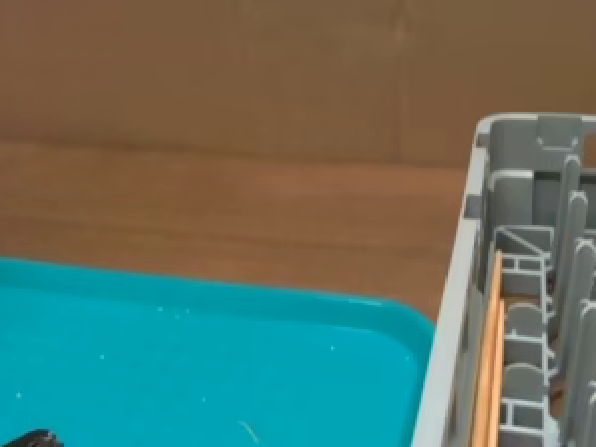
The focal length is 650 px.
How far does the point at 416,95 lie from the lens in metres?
0.592

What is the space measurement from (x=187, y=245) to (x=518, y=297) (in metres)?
0.256

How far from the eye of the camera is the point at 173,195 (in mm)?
608

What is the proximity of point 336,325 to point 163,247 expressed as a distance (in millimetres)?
178

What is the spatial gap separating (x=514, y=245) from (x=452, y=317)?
22.1cm

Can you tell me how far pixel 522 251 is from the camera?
1.429ft

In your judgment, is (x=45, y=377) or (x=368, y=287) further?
(x=368, y=287)

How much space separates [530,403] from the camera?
0.306m

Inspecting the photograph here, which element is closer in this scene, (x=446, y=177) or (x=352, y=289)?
(x=352, y=289)

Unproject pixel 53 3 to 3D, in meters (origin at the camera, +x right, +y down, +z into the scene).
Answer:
(-0.240, -0.219, 0.678)

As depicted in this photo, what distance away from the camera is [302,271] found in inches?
18.67

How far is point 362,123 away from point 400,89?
5.1 centimetres

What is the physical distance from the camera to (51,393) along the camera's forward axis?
0.382 m

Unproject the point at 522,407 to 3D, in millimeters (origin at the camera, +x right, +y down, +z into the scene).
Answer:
(110, 90, 306)

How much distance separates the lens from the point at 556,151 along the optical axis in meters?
0.430

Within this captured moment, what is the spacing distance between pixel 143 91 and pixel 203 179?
0.128 meters

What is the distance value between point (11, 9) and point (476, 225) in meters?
0.586

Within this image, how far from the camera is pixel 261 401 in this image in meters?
0.357

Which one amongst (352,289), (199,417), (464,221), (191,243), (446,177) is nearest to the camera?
(464,221)

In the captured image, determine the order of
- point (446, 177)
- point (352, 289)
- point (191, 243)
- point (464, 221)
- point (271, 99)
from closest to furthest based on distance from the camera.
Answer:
point (464, 221), point (352, 289), point (191, 243), point (446, 177), point (271, 99)

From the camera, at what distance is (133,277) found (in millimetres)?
462

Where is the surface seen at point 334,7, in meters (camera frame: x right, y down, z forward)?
(0.033, -0.192, 0.579)
